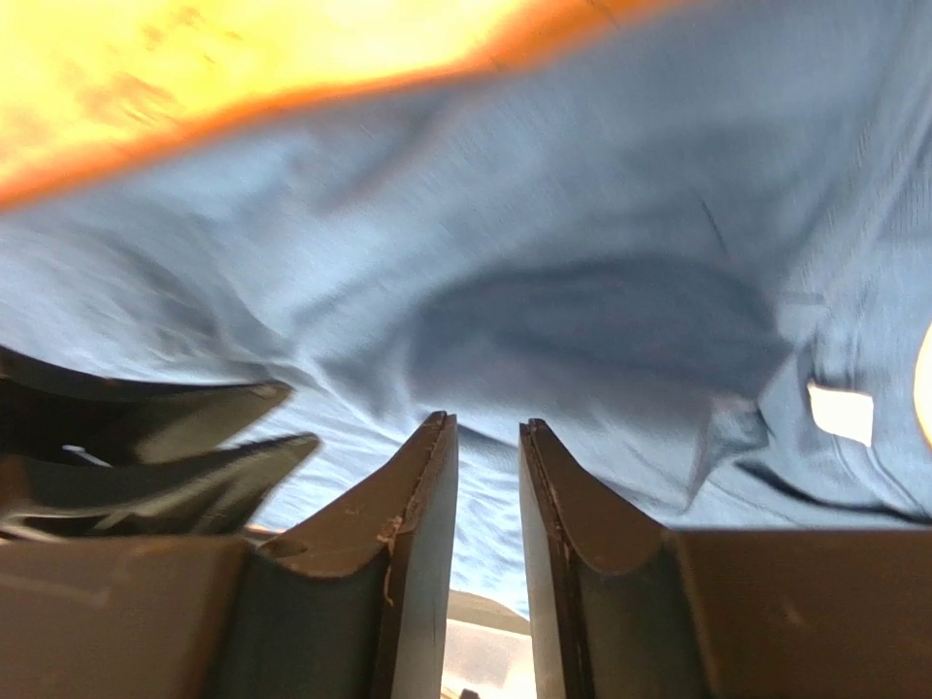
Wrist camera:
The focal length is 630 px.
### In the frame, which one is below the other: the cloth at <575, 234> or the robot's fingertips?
the robot's fingertips

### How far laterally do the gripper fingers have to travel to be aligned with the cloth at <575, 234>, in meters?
right by 0.025m

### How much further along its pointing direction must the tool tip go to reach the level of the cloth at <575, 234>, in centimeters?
5.5cm

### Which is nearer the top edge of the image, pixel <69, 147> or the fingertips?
pixel <69, 147>

